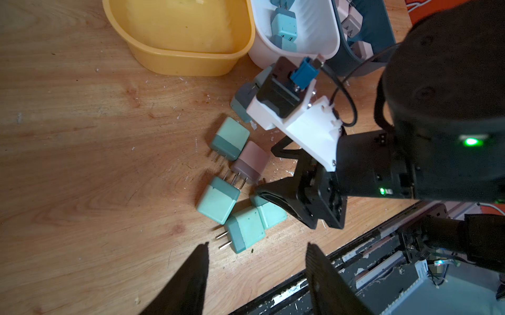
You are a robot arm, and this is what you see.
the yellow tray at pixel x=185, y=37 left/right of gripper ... left
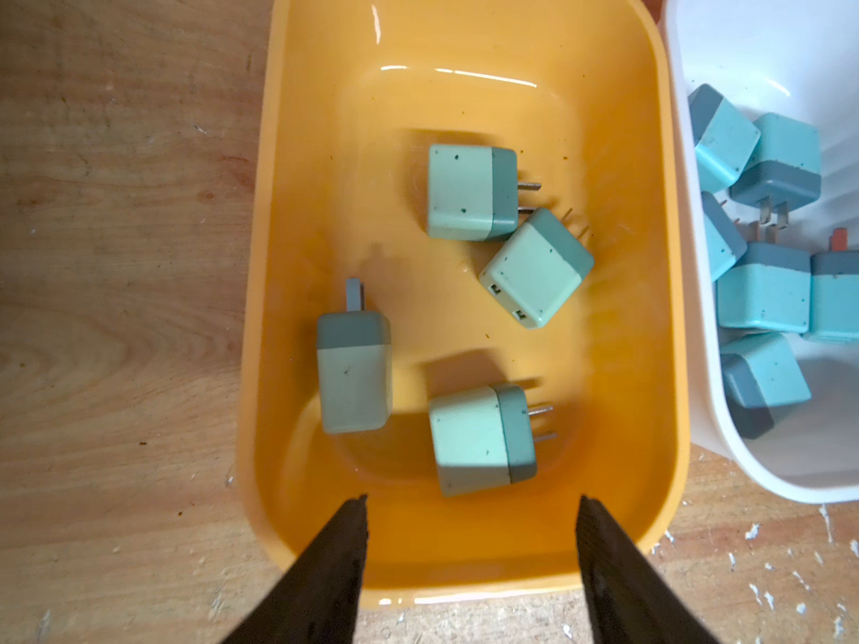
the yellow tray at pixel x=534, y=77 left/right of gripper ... right
